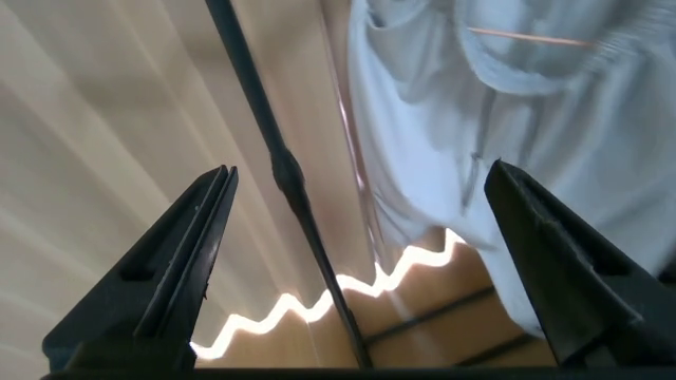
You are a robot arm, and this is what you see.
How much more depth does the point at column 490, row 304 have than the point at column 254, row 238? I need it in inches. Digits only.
9.1
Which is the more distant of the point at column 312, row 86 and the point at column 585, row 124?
point at column 312, row 86
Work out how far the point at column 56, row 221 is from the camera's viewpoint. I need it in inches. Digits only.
24.5
